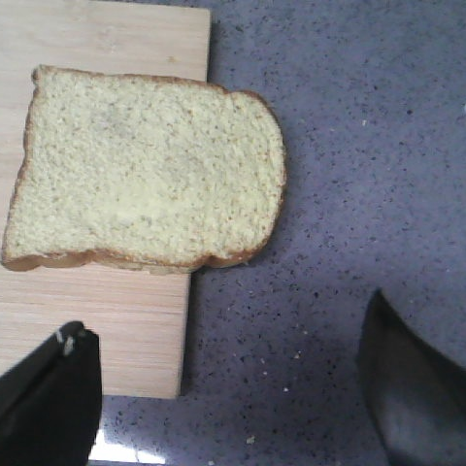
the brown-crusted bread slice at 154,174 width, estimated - 13.9 centimeters
